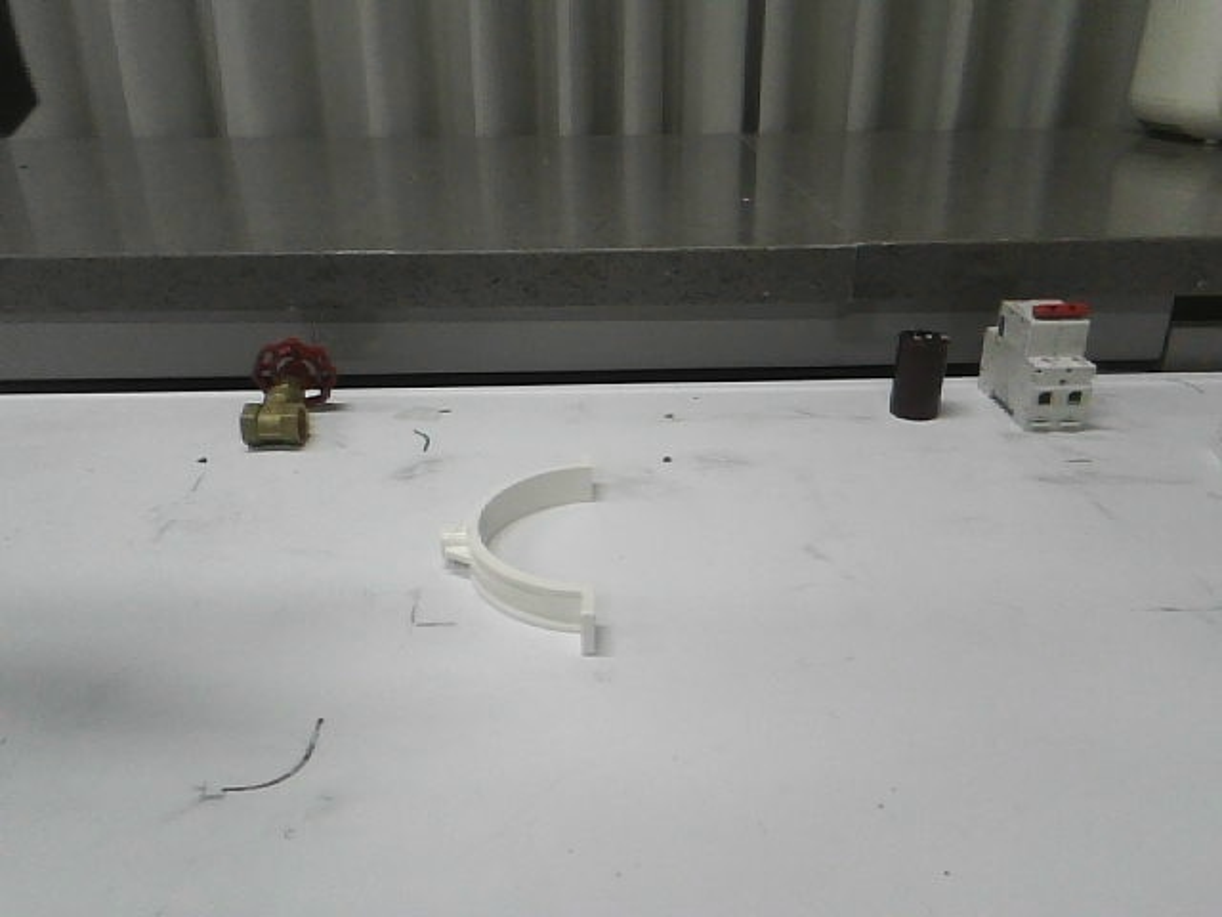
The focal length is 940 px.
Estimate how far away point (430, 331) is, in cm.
65.3
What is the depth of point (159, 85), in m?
1.198
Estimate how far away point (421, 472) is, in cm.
53.7
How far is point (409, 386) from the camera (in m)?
0.656
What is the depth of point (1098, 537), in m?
0.460
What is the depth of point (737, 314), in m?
0.649
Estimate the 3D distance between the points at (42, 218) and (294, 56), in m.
0.408
